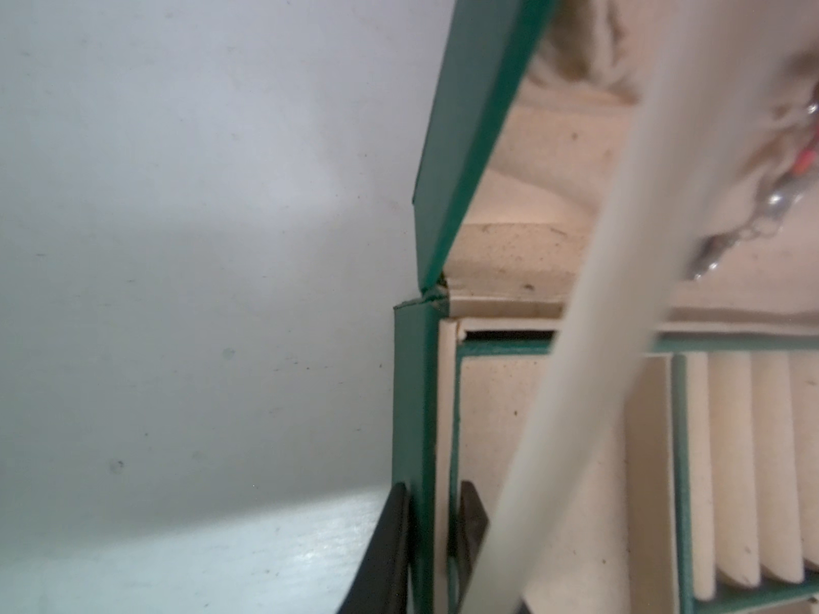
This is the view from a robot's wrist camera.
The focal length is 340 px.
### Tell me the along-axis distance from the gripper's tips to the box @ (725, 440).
About 2.6 centimeters.

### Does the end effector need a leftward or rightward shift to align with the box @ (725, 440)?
right

